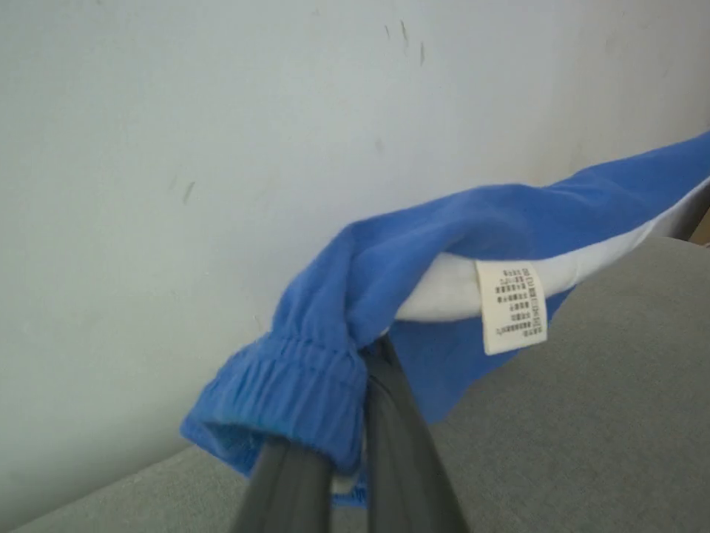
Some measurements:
> Quick one: the surface at (657, 283) nearer the lens than the surface at (188, 232)? Write 1 for yes and 0 for no.
0
> Which is further off, the surface at (373, 159) or the wall @ (112, 149)?
The surface at (373, 159)
> Where along the depth axis is the surface at (623, 478), counting from the camera?
7.5 inches
> Tell me the distance from the viewpoint to the surface at (656, 481).
7.4 inches
> Need the closer of the surface at (7, 40) and the surface at (318, 133) to the camera.
The surface at (7, 40)
> Calculate the distance from the surface at (623, 478) to the wall @ (112, 149).
12.9 inches
